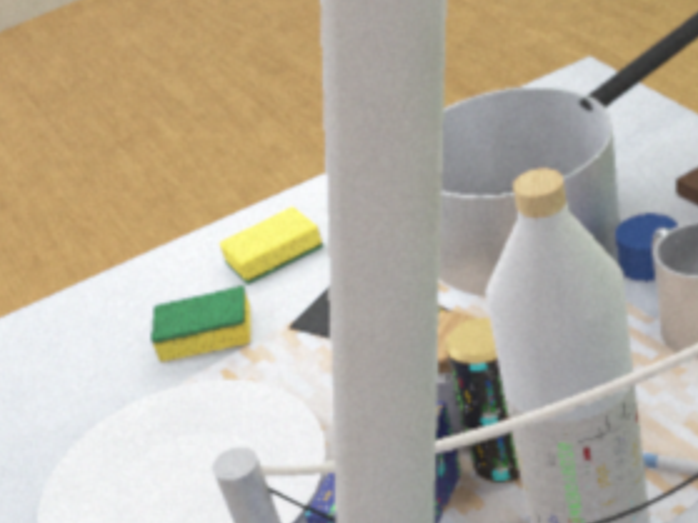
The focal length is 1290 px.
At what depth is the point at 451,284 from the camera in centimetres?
125.2

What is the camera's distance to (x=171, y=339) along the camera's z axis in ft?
4.077

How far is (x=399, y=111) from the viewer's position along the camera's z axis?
18.13 inches

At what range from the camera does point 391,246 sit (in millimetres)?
485
